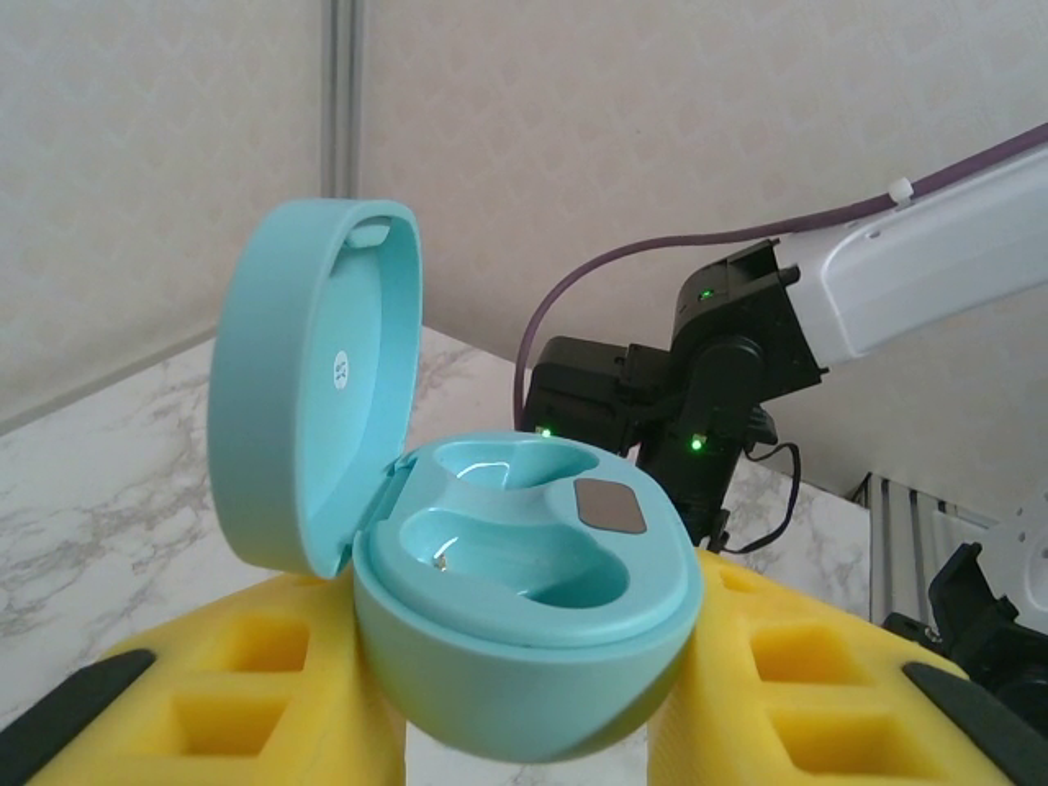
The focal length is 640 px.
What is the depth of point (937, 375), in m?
0.638
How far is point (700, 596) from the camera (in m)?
0.070
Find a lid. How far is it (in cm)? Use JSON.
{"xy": [354, 315], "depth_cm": 9.8}
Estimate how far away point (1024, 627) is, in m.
0.353
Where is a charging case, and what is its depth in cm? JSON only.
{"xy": [529, 580], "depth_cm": 7.7}
